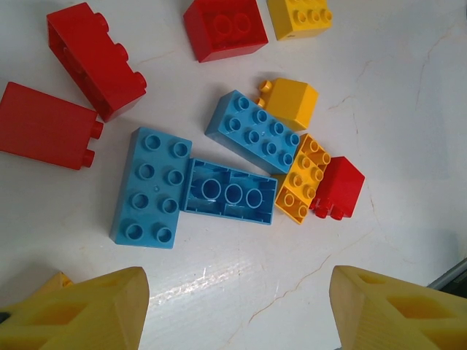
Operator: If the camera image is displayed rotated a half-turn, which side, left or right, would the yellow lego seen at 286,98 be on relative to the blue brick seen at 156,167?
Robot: Left.
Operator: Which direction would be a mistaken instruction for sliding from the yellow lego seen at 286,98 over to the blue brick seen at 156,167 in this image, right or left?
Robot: Right.
